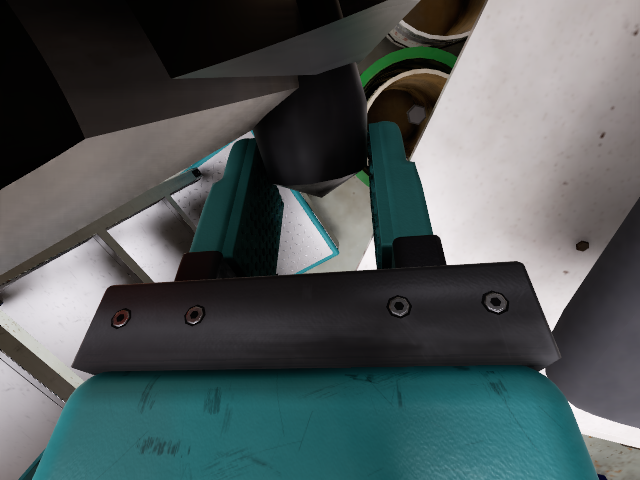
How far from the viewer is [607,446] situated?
65.33 inches

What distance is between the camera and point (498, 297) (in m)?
0.060

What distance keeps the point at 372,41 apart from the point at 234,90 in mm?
18

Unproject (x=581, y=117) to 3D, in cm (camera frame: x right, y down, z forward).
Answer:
(30.5, -14.3, 37.1)

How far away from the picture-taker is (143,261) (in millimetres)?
987

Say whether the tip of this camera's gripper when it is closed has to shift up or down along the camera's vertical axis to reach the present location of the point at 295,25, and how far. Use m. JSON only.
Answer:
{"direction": "up", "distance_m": 0.019}

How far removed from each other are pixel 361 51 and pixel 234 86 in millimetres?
26

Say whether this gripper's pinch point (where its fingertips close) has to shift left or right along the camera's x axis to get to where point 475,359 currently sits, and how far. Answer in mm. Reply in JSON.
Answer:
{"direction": "right", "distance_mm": 27}

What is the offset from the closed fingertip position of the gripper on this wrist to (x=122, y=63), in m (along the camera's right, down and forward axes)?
(-0.012, 0.018, -0.109)

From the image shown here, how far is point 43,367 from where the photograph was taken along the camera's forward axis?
474 millimetres

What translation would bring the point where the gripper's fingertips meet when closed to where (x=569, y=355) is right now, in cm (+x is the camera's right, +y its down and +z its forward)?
(21.4, 12.8, 14.5)

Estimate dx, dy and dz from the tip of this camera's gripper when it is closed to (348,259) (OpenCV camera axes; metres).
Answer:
(0.121, 0.111, 1.227)

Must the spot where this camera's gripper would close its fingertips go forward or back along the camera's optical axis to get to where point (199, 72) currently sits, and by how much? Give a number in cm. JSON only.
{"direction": "back", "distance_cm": 11.1}

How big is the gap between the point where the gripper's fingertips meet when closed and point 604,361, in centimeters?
29.1

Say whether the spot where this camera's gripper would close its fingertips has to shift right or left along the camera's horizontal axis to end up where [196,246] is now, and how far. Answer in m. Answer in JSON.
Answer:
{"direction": "left", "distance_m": 0.035}

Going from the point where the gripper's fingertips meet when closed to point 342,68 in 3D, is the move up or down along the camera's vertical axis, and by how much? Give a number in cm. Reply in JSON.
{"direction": "up", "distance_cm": 2.1}

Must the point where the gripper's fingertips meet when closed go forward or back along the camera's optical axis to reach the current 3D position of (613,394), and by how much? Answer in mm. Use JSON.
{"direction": "forward", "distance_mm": 140}

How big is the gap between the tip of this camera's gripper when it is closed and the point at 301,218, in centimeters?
102.2

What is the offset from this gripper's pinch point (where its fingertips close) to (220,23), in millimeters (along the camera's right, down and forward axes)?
(-8, 11, -103)

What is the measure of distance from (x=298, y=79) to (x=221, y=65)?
78 millimetres
